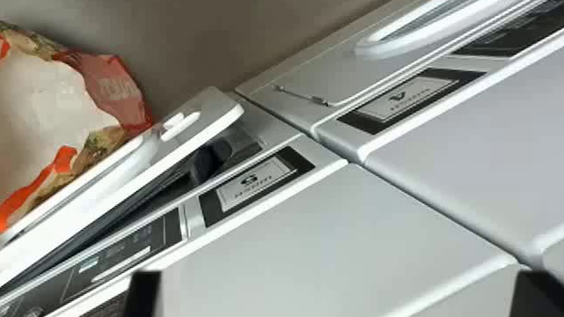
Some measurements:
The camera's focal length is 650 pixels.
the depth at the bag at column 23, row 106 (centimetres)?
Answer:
151.2 cm or so.
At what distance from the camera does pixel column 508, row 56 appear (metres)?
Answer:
The camera is 0.649 m from pixel column 508, row 56.
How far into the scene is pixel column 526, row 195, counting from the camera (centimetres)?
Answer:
That's 36.8 cm.
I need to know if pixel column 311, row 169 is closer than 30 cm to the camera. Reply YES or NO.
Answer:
NO.
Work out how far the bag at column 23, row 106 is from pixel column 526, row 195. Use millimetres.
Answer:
Just about 1377 mm.
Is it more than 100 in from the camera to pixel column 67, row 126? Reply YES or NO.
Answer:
NO.
